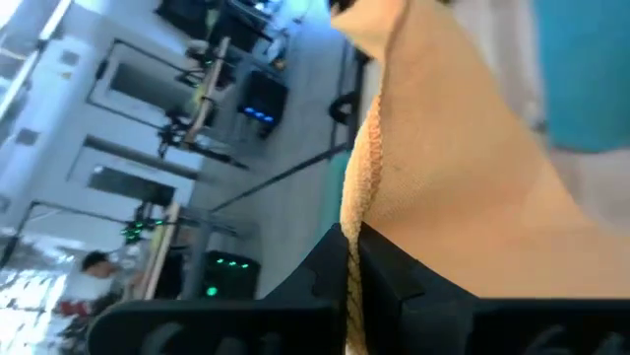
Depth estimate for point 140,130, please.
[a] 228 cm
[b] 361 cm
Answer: [b]
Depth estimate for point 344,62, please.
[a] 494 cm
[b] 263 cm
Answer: [b]
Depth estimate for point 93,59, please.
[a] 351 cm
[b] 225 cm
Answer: [a]
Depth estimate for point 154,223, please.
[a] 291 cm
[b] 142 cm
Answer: [a]
